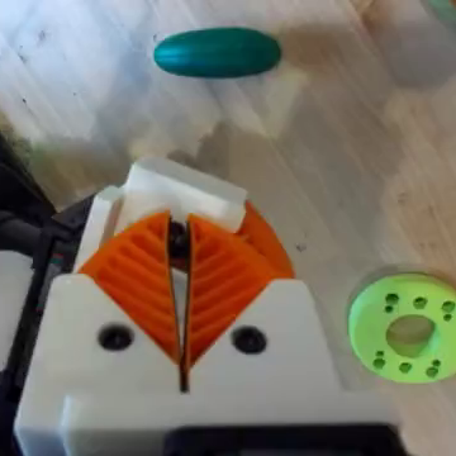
- the dark green vegetable end-to-end length (metres): 0.090
- gripper opening for the dark green vegetable (metres): 0.033
